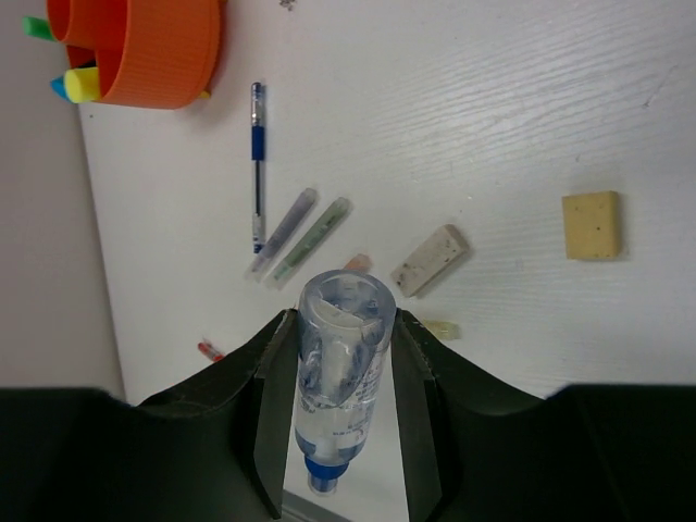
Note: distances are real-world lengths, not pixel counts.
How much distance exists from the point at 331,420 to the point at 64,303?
638mm

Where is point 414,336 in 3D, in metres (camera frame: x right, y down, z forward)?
(0.019, 0.020, 0.113)

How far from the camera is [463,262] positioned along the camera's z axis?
0.870ft

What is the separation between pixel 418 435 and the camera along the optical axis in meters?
0.08

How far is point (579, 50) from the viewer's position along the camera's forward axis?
0.21m

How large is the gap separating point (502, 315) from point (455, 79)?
0.14 m

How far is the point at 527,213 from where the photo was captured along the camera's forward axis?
236 millimetres

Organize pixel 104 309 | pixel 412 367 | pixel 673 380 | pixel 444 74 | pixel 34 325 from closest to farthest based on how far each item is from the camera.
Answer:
pixel 412 367
pixel 673 380
pixel 444 74
pixel 34 325
pixel 104 309

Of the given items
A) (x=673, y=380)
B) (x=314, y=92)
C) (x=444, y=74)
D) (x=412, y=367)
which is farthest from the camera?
(x=314, y=92)

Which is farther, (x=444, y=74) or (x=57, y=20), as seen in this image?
(x=57, y=20)

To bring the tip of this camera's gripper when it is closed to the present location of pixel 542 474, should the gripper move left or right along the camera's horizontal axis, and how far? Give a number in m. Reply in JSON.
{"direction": "right", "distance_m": 0.018}

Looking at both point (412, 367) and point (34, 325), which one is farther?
point (34, 325)

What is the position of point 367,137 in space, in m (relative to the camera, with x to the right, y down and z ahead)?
(0.016, -0.086, 0.303)

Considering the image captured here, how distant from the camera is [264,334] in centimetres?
11.6

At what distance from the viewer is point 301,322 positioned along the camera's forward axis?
13.7cm

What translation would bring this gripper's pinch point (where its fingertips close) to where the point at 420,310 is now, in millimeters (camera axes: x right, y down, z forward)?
(51, 14, 142)

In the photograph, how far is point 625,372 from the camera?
21.4 centimetres

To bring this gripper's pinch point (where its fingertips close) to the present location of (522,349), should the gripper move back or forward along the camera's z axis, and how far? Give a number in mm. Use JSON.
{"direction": "forward", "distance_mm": 99}

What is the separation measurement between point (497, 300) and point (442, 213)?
6.3 centimetres

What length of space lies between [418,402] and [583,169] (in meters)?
0.19

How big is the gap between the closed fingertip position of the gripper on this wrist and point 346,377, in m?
0.02

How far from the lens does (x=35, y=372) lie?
1.989 ft

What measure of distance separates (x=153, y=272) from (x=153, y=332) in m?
0.09

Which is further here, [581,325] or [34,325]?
[34,325]

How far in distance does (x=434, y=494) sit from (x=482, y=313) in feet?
0.67

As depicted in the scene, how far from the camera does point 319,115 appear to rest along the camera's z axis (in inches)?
12.97

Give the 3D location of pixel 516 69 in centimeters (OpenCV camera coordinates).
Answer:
(9.3, -10.3, 23.1)
